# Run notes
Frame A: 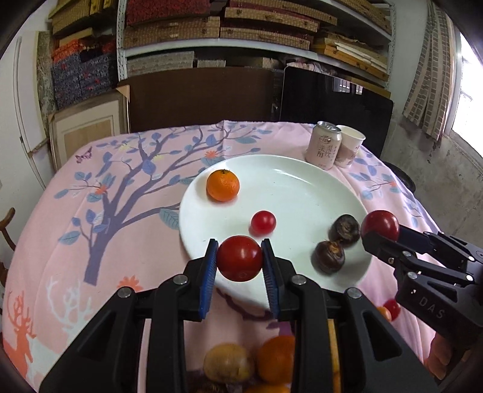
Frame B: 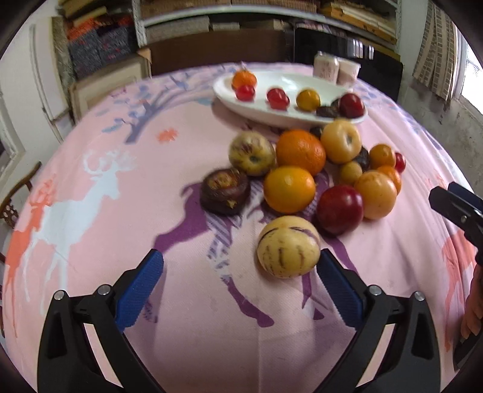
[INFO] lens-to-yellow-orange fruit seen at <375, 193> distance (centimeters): 12.0
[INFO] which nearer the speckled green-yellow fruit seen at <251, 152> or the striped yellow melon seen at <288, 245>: striped yellow melon
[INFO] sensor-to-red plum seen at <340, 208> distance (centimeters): 11.4
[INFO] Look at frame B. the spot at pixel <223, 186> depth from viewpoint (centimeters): 14.4
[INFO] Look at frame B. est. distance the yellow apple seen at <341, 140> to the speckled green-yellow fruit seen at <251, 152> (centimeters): 8.3
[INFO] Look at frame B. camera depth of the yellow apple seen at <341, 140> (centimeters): 14.3
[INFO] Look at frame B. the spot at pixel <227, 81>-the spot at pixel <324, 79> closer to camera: spot at pixel <227, 81>
